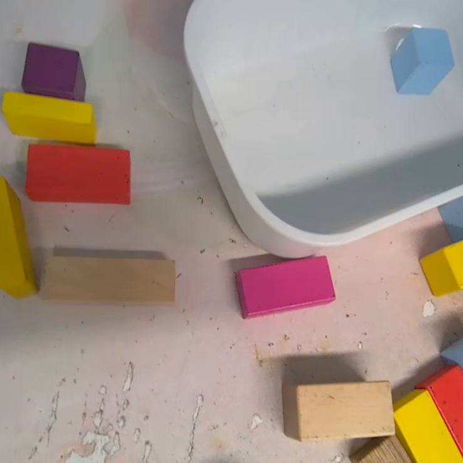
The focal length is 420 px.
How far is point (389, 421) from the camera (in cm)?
24.9
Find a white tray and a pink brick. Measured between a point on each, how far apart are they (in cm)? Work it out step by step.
White tray: pixel (333, 157), depth: about 30.6 cm
Pink brick: pixel (291, 285), depth: about 26.7 cm
Gap across the image: about 9.4 cm
Depth gap = 30.6 - 26.7 = 3.9 cm
Total distance = sqrt(gap across the image^2 + depth gap^2) = sqrt(9.4^2 + 3.9^2) = 10.2 cm
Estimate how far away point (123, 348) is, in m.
0.253
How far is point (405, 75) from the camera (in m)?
0.313
